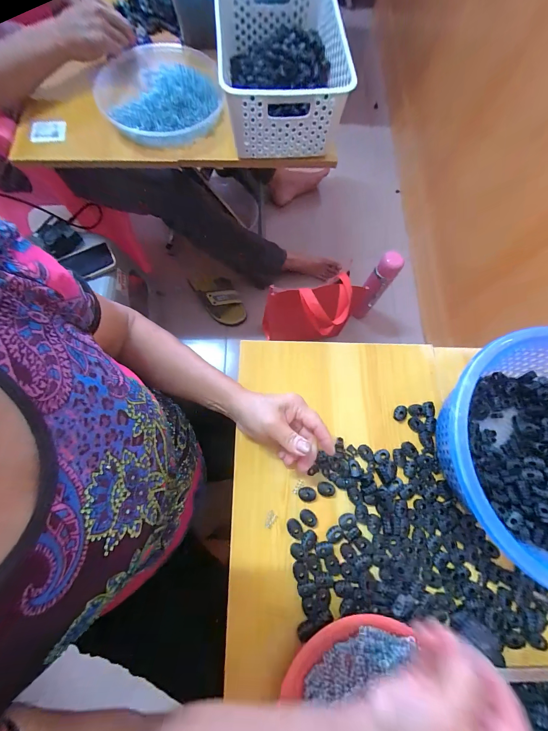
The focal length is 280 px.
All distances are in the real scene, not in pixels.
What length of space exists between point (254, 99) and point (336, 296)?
39.9 centimetres

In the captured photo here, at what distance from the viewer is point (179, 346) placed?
0.370 metres

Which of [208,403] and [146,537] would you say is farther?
[208,403]

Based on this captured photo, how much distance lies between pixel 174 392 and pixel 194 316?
0.637m

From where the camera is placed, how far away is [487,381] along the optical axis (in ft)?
1.343

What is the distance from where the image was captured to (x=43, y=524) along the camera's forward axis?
0.612ft

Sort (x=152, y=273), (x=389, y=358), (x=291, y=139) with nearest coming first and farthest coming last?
(x=389, y=358) → (x=291, y=139) → (x=152, y=273)

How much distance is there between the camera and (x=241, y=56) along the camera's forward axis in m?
0.580

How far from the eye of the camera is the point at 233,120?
1.494 feet

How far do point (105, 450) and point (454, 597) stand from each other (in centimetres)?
42.4

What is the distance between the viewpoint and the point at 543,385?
1.258ft

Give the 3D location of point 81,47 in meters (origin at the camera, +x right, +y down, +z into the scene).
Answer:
(-0.353, -0.584, 0.515)

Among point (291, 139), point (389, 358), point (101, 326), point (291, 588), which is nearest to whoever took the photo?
point (291, 588)

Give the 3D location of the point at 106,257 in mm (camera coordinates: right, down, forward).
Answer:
(-393, -253, 657)

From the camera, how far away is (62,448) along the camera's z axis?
8.05 inches

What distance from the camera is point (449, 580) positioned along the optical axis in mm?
338

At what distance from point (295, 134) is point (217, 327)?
618 mm

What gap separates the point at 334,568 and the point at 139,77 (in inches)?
35.59

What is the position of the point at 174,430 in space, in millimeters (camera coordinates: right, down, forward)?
(-141, 92, 395)

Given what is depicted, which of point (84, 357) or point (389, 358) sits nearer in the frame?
point (84, 357)

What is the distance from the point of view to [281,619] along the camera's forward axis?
1.048 feet

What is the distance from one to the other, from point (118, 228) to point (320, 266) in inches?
24.78
